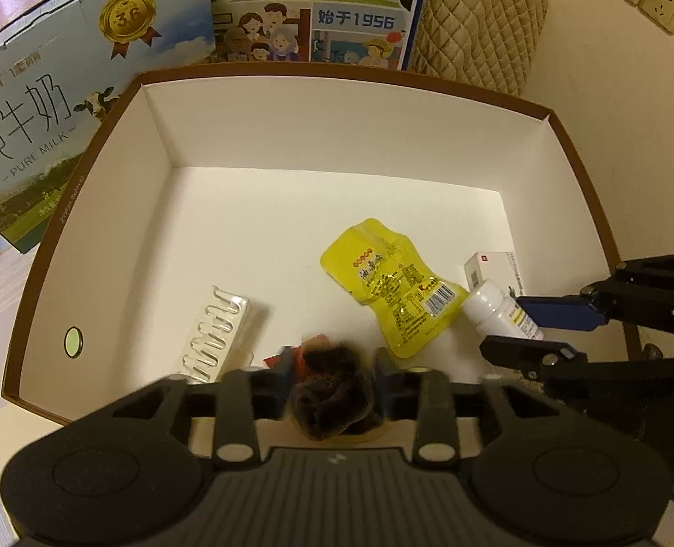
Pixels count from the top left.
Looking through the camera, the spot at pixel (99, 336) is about twenty centimetres away.
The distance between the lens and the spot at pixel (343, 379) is fourteen centimetres.
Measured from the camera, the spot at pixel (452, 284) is twenty-six centimetres away.
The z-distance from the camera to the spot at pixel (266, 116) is twenty-five centimetres.
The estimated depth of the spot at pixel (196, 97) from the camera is twenty-three centimetres.
